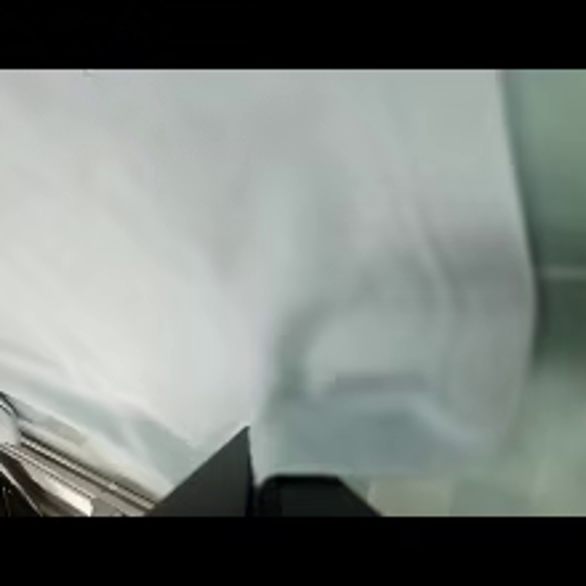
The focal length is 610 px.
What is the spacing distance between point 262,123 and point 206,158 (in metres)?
0.03

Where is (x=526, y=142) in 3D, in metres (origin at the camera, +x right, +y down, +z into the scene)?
(0.042, -0.027, 0.117)

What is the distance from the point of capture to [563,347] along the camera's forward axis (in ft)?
0.47

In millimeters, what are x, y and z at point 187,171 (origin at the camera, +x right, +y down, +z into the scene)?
(-31, -35, 178)

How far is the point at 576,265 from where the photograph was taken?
127 millimetres

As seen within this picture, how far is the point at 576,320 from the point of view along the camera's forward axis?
13.6cm

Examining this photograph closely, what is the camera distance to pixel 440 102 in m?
0.12

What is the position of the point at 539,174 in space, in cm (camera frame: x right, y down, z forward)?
(4.6, -2.2, 11.9)

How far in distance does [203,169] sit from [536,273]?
3.60 inches

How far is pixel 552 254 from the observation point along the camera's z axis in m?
0.13

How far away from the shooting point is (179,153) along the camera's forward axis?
17.4 cm

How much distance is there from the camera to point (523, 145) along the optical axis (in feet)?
0.38

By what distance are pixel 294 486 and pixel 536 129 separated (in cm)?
9.3

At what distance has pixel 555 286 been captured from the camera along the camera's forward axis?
13.4cm

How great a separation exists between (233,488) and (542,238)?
0.09m

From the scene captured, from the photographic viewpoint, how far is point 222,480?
0.478 ft
